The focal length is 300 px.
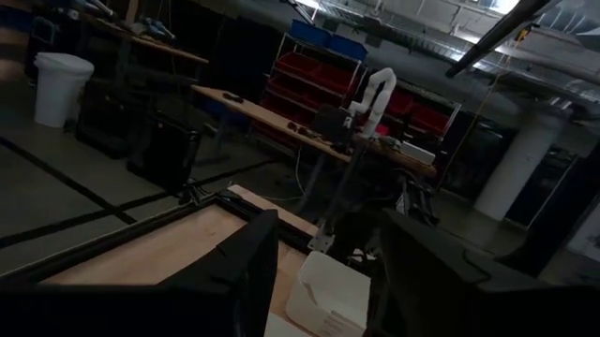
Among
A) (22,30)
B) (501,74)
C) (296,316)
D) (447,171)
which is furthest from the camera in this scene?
(447,171)

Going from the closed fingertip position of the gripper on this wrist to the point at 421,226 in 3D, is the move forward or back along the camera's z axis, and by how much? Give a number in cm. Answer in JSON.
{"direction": "back", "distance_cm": 2.1}

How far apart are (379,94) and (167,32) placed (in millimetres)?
2725

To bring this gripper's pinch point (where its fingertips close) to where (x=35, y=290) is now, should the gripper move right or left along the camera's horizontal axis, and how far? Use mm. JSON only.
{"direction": "left", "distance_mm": 42}

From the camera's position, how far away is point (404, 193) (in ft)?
1.303

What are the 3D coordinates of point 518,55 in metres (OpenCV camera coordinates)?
(2.573, -1.376, 3.564)

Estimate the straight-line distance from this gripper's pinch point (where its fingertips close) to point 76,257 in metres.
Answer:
0.532

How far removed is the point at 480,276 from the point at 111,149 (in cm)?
307.2

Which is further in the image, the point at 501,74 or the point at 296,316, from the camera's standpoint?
the point at 501,74

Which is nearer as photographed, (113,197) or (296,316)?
(296,316)

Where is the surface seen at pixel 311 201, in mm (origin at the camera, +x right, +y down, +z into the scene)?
(104, 329, 3309)

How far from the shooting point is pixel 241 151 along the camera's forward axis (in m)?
4.066

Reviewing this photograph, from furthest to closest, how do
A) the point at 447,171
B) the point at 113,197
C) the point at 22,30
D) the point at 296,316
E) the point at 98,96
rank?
the point at 447,171 → the point at 22,30 → the point at 98,96 → the point at 113,197 → the point at 296,316

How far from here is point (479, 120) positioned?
177.88 inches

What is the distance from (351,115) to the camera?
2755mm

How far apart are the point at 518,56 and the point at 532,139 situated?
4.685 feet

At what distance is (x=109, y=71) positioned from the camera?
3169 mm

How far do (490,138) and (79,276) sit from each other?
521.3cm

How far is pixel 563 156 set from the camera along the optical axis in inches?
171.97

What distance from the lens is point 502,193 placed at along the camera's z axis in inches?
180.26

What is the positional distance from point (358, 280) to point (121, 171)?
2464 mm

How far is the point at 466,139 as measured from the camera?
459.1 cm

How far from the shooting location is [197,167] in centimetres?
309.5

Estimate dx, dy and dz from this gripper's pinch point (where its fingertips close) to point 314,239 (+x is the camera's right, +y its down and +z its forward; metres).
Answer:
(0.024, 0.166, 0.719)

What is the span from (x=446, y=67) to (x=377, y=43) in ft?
3.559

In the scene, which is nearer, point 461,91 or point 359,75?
point 359,75

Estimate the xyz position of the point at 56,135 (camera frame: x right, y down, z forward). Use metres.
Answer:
(-2.136, -0.315, 2.613)
